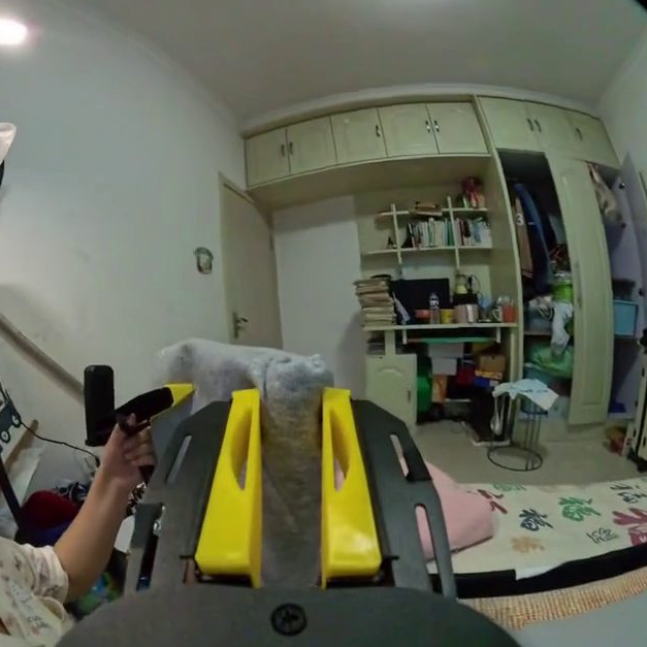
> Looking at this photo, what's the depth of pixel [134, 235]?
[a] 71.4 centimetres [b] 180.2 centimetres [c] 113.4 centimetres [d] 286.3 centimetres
b
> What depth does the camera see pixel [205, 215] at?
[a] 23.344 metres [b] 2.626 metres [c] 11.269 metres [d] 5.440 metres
b
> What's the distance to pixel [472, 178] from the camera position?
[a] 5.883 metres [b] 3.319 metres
b
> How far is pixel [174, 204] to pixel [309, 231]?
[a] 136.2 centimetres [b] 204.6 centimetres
b
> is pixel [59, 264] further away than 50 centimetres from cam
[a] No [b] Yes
b
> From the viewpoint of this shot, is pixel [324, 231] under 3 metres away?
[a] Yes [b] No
b
